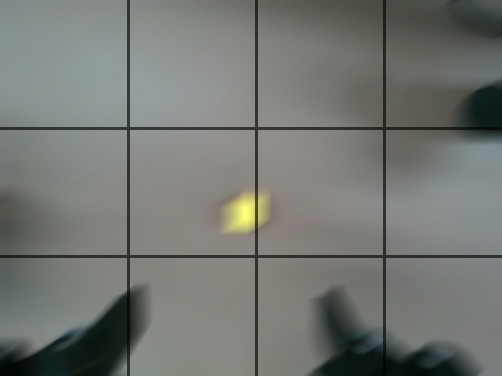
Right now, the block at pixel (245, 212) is 0.363 m from the gripper tips.
